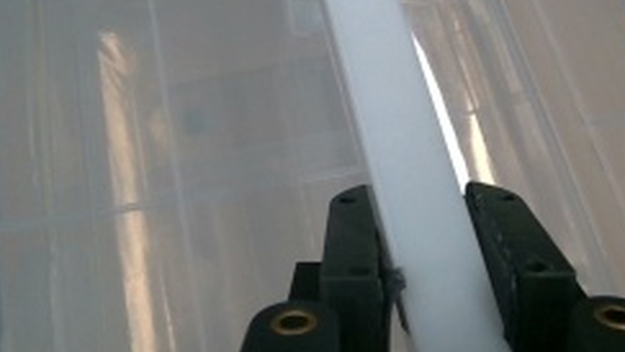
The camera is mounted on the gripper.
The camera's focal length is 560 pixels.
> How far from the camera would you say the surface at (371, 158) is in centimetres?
9.3
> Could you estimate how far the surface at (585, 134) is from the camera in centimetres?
33.4
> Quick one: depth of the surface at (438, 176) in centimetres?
9.2
